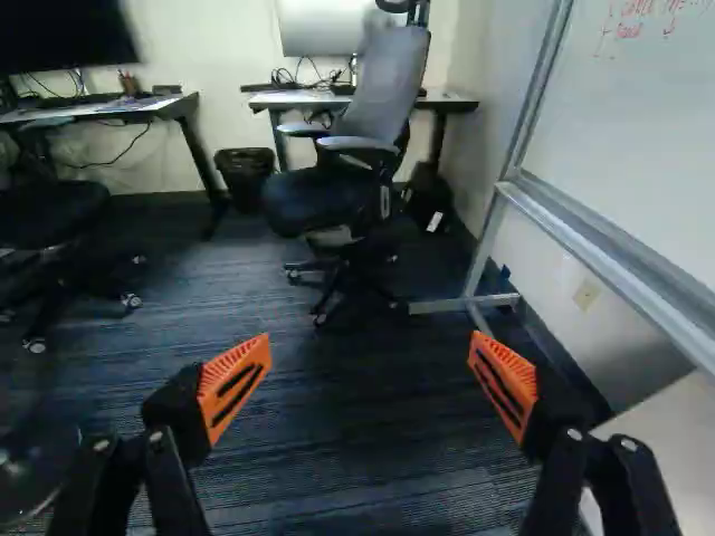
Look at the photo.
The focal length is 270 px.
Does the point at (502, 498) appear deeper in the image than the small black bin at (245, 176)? No
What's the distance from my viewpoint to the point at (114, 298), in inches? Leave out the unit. 50.1
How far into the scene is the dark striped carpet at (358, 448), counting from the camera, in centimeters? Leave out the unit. 84.0
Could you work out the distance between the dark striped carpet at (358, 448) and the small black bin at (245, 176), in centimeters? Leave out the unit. 174.1
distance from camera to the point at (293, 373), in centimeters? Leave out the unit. 102.7
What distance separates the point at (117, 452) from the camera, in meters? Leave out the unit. 0.100
